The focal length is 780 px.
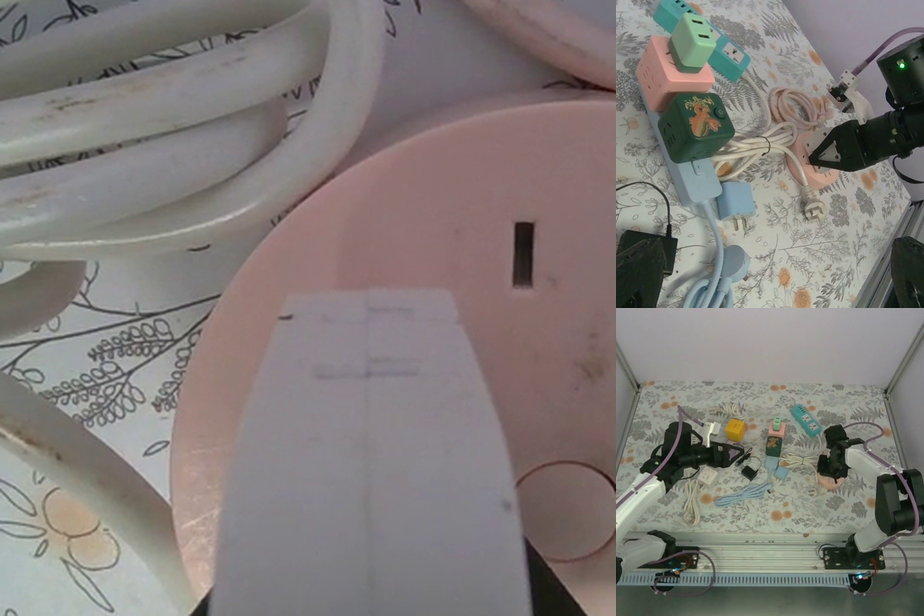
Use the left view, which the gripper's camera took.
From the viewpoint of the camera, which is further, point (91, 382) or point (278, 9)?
point (91, 382)

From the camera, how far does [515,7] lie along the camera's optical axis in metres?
0.098

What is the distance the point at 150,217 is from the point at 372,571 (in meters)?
0.054

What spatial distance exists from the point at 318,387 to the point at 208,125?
3.7 cm

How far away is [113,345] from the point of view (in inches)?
5.11

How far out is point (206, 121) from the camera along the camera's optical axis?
0.294 ft

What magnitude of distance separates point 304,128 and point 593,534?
6.0 cm

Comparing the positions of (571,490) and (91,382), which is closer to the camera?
(571,490)

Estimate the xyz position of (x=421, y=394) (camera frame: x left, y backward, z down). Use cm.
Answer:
(-1.0, -6.7, 0.7)

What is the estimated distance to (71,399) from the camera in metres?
0.134

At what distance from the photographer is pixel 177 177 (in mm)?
89

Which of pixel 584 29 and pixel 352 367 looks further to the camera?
pixel 584 29

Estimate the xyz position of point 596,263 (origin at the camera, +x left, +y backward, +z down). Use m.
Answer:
(-0.032, -0.084, -0.005)

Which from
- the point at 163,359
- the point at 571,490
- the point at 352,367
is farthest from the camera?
the point at 163,359

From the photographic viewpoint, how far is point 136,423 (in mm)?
133

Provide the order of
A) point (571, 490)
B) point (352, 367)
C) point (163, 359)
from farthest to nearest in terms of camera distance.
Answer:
point (163, 359) > point (571, 490) > point (352, 367)

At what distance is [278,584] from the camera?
0.054 metres

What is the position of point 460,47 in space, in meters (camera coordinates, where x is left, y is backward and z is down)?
(-0.021, -0.106, -0.036)

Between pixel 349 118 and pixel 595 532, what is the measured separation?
0.189 feet

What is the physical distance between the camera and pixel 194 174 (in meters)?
0.089

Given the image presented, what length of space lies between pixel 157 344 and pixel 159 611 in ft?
0.169

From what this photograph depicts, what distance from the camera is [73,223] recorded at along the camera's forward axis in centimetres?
9.0
